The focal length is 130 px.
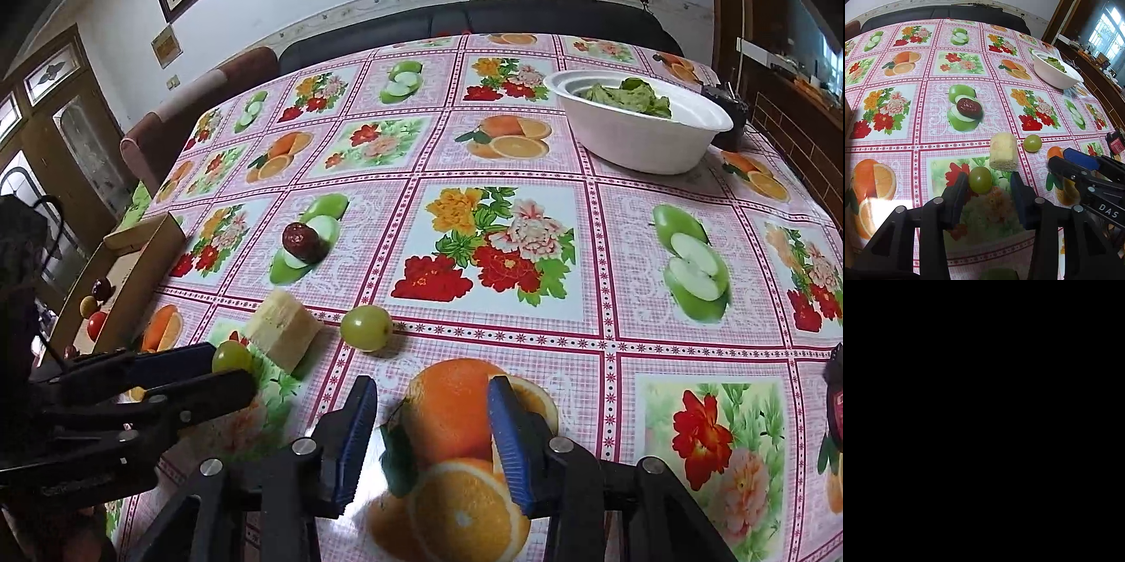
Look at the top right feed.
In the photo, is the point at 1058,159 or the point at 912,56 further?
the point at 912,56

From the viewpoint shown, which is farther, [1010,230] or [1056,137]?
[1056,137]

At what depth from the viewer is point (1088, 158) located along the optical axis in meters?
0.14

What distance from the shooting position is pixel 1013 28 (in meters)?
0.99

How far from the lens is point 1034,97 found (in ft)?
0.75

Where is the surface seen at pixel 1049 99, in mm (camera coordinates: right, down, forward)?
(130, -83, 240)

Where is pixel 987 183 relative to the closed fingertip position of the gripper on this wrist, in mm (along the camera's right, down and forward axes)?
(-1, 3, -16)

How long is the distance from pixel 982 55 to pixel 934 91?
17.0cm

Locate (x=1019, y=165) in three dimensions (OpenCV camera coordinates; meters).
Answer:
(0.041, 0.030, 0.151)

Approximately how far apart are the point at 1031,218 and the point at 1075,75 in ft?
1.20

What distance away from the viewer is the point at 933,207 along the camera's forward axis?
0.228 ft

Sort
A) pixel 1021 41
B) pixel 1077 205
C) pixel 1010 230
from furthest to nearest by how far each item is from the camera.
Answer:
pixel 1021 41, pixel 1010 230, pixel 1077 205

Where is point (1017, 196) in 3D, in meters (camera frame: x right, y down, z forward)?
(0.024, 0.042, 0.090)

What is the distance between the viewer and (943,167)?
0.13 metres

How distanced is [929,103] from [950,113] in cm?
3.5

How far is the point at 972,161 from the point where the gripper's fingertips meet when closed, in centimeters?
2.3

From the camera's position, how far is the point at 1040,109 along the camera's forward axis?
0.22 metres

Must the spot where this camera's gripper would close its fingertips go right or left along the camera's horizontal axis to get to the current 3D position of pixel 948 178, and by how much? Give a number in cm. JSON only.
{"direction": "left", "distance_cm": 4.0}

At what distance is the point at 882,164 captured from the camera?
0.359ft

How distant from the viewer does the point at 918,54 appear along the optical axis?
0.703 ft

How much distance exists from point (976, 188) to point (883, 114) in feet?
0.50

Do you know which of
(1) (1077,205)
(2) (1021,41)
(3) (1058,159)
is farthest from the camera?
(2) (1021,41)

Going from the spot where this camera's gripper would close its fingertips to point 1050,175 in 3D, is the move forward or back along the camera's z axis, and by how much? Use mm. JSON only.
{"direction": "forward", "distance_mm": 22}

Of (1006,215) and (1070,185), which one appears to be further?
(1070,185)

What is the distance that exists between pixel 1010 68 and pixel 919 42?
9.06 inches

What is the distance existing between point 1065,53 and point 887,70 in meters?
1.35

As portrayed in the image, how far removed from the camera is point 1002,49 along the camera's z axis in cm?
30.3
